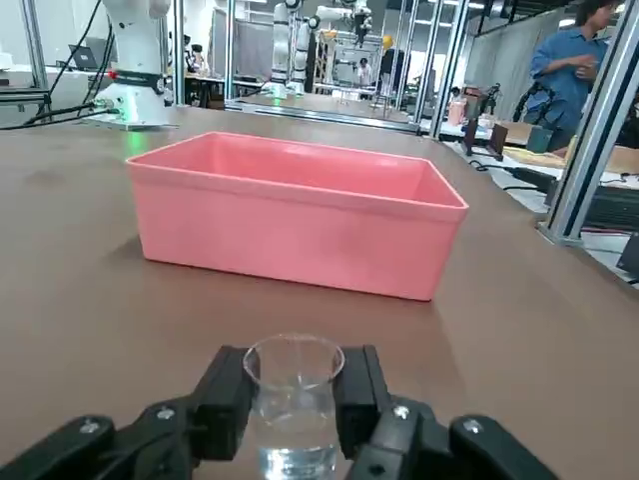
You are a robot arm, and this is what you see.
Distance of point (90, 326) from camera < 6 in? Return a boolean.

false

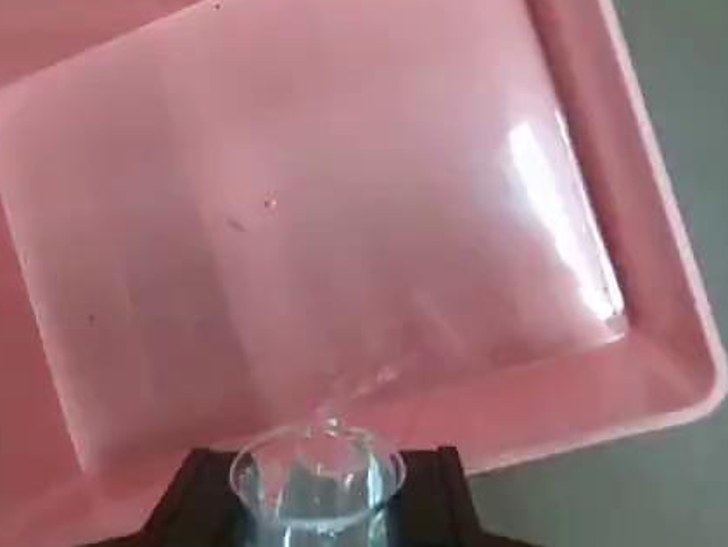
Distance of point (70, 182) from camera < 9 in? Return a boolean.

false

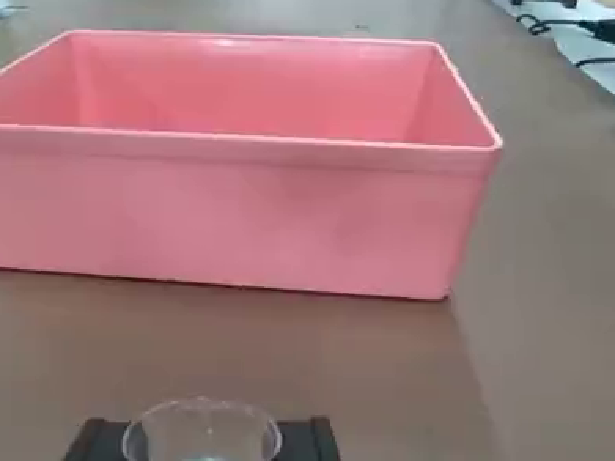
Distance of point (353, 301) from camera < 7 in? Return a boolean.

false

